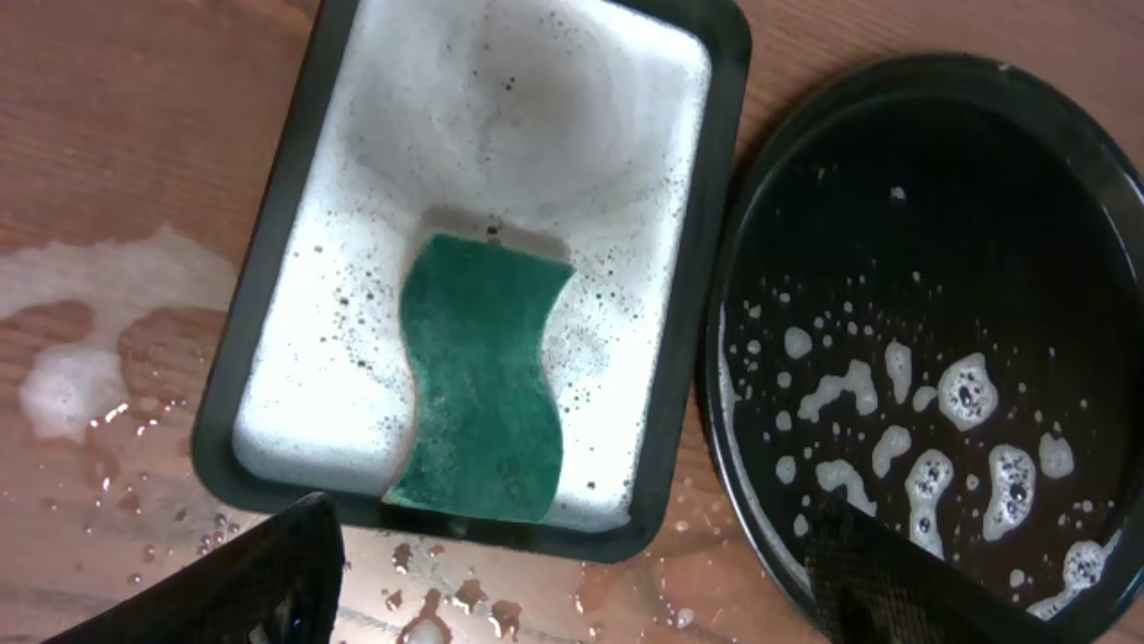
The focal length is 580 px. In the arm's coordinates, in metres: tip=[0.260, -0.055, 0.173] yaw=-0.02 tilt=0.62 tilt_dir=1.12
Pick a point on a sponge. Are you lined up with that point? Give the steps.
Sponge: pixel (478, 387)
Going straight down, the gripper lands at: (466, 438)
Gap right in the image ≈ 0.005 m
Gap up in the image ≈ 0.021 m
Image right, in the arm's axes = (cos(yaw), sin(yaw)) = (cos(-0.02), sin(-0.02)) = (1.000, -0.020)
Image up, in the arm's axes = (-sin(yaw), cos(yaw)) = (0.020, 1.000)
Move = gap right × image right + gap up × image up = 0.005 × (1.000, -0.020) + 0.021 × (0.020, 1.000) = (0.005, 0.021) m
Target = tip + move = (0.260, -0.055) + (0.005, 0.021) = (0.265, -0.034) m
Length of the move = √(0.005² + 0.021²) = 0.022 m
Lined up (within 0.02 m)? 0.022 ≥ 0.02, so no
